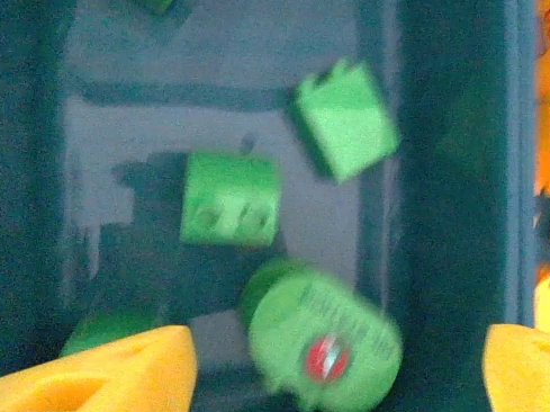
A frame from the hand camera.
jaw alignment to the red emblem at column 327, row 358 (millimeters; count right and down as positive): (-3, +56)
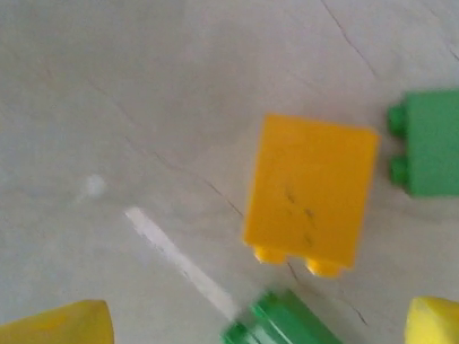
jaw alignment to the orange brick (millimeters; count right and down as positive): (+14, -9)
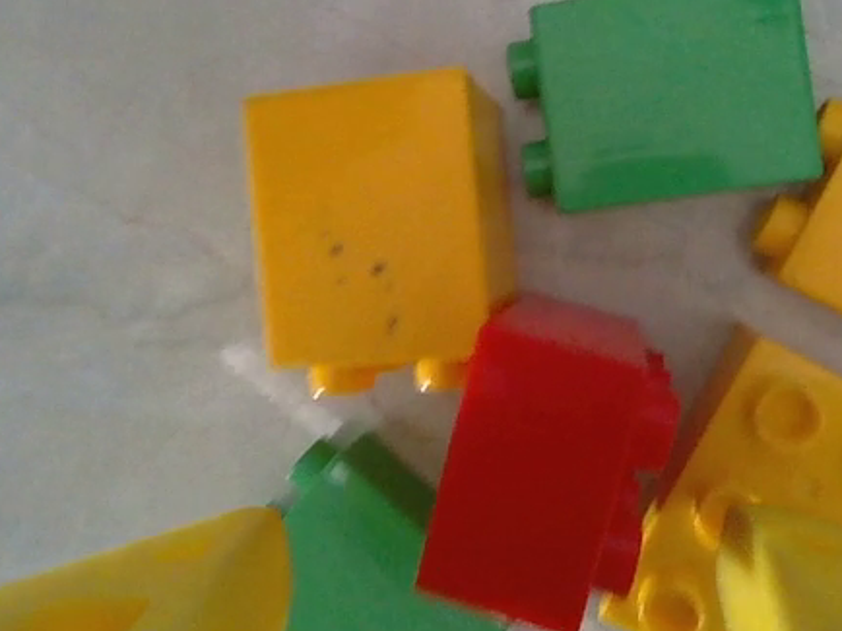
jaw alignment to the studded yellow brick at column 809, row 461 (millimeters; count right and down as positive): (+43, +0)
